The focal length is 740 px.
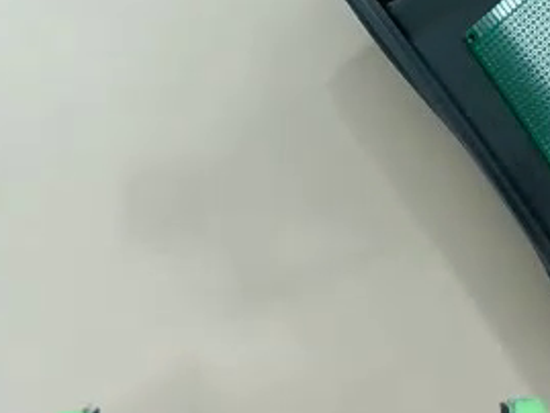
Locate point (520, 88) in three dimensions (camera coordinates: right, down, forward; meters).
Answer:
(0.089, -0.043, 0.257)

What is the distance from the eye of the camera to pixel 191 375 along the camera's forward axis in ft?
0.904

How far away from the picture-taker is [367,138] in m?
0.271

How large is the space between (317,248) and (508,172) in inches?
2.95

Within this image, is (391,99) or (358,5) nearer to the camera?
(358,5)

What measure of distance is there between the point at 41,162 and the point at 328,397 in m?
0.147

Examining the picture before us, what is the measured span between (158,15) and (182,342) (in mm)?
129

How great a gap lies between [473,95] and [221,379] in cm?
14.1

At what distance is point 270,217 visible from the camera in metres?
0.275

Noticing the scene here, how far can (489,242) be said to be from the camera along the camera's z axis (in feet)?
0.854

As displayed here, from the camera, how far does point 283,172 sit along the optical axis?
27.5 centimetres

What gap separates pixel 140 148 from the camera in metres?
0.286

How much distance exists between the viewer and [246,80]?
28.0 centimetres

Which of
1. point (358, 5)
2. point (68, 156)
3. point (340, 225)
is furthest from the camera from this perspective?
point (68, 156)

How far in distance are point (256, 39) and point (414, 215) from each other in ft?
0.296

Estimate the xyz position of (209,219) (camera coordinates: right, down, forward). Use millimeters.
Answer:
(-25, 5, 279)

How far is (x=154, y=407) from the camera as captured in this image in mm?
277

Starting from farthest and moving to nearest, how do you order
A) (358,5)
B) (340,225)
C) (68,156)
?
(68,156)
(340,225)
(358,5)

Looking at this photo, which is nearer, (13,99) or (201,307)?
(201,307)

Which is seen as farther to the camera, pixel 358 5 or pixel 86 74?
pixel 86 74

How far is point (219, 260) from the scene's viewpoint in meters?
0.277

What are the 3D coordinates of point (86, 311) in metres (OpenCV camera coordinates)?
(-0.074, 0.042, 0.284)

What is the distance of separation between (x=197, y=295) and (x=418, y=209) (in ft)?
0.290
